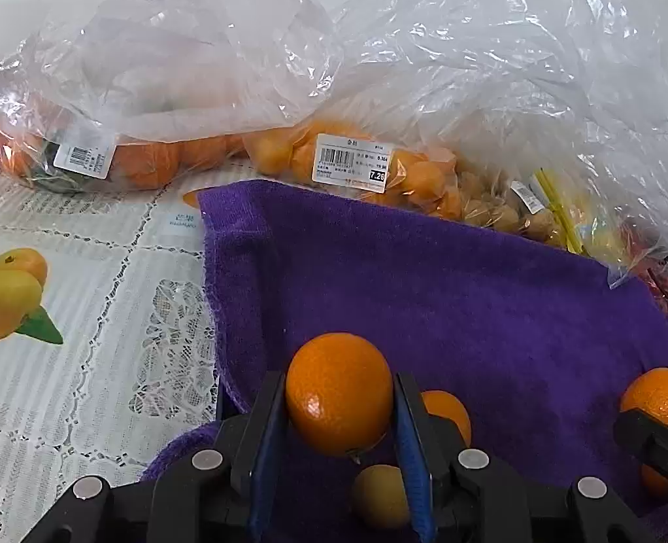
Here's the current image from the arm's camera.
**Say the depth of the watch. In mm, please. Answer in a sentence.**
I don't see any watch in this image.

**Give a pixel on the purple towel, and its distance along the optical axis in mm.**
x=476, y=298, 249mm

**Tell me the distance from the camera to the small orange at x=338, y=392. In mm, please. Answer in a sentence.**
It's about 99mm away.

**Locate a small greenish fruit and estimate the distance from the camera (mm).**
x=378, y=493, 123mm

